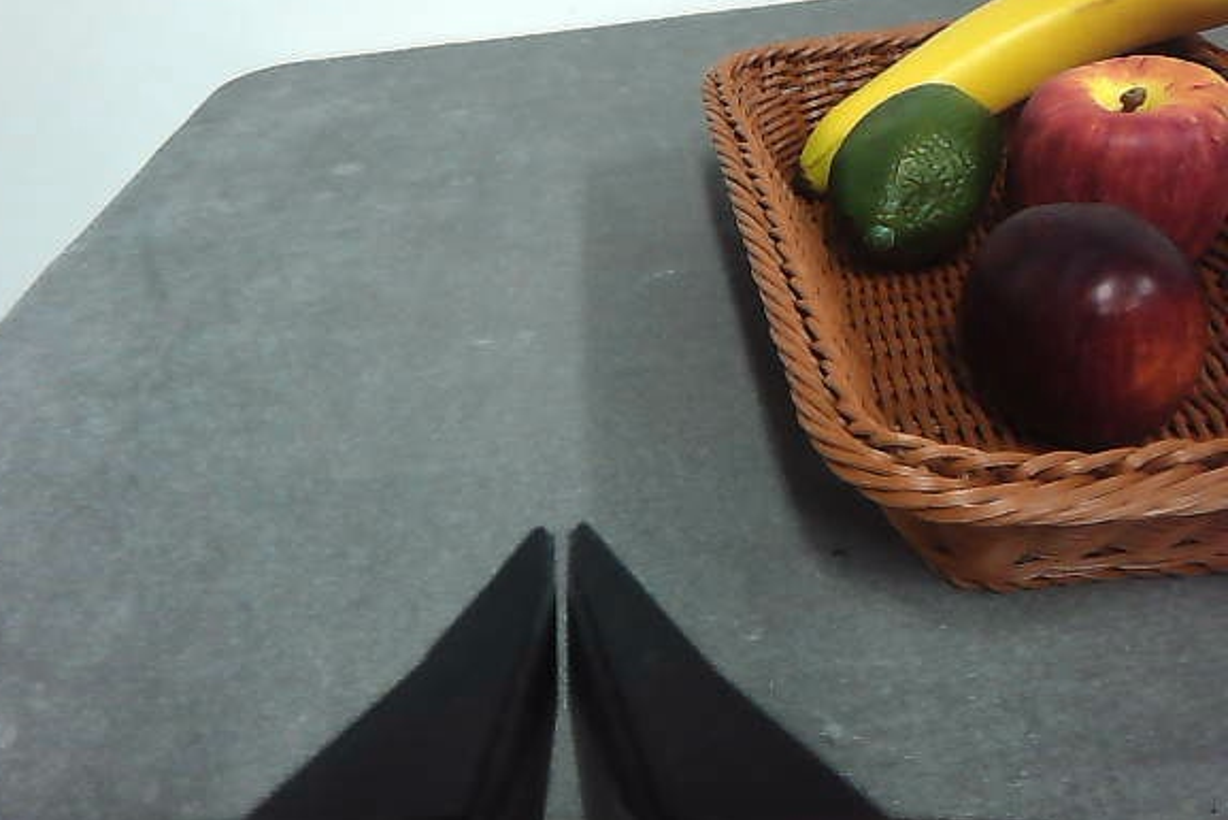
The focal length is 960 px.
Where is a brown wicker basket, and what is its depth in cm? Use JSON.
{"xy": [1003, 512], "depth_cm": 19.9}
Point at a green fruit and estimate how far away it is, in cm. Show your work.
Pixel: (914, 171)
Edge pixels: (867, 256), (961, 92)
Span in pixels = √((961 − 867)² + (256 − 92)²) = 189 px
Real span ≈ 7.1 cm
Depth = focal length × real span ÷ span in pixels = 960 × 7.1 ÷ 189 = 36.1 cm
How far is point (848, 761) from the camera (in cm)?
21.7
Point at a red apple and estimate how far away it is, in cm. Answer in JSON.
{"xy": [1126, 130], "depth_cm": 30.0}
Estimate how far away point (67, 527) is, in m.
0.32
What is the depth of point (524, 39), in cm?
71.0
